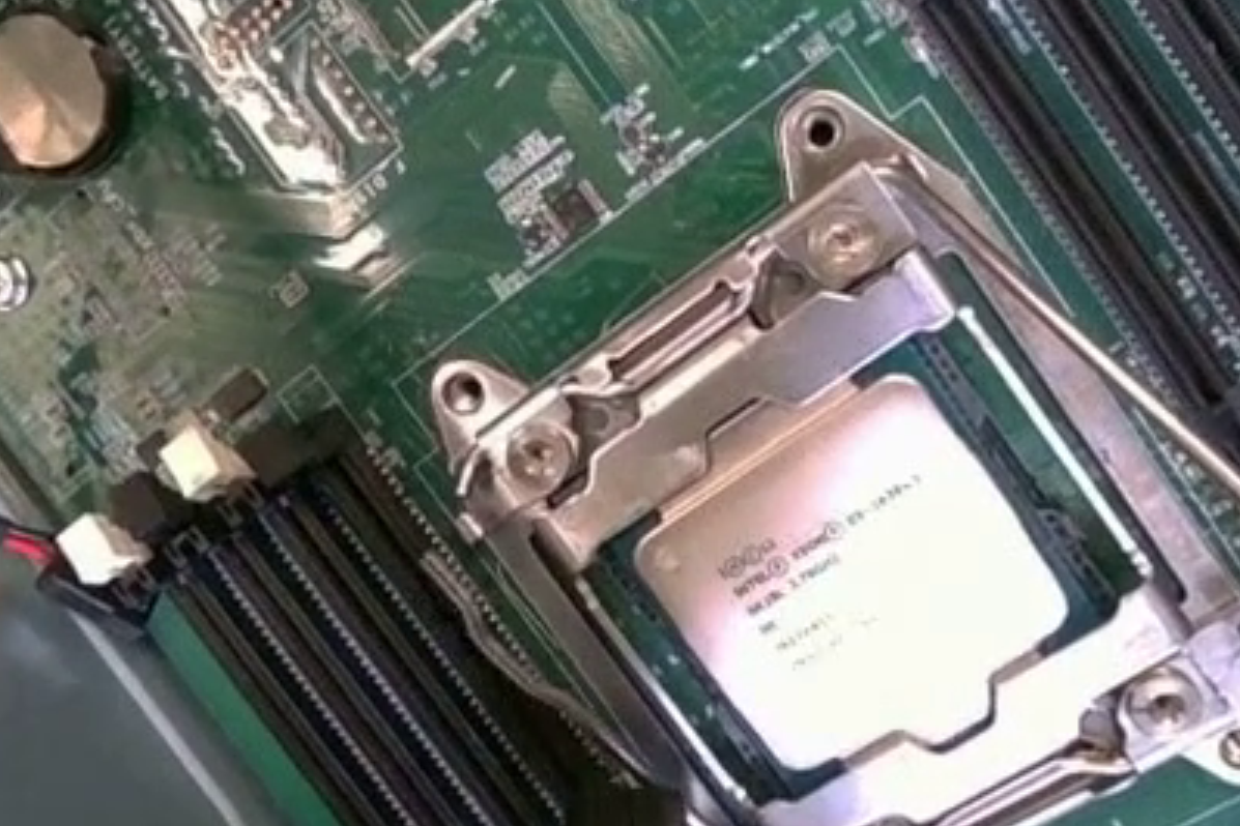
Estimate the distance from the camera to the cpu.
roughly 6 inches
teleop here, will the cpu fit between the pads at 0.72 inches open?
no
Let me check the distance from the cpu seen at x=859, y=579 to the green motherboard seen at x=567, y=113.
roughly 3 inches
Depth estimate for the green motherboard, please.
roughly 6 inches
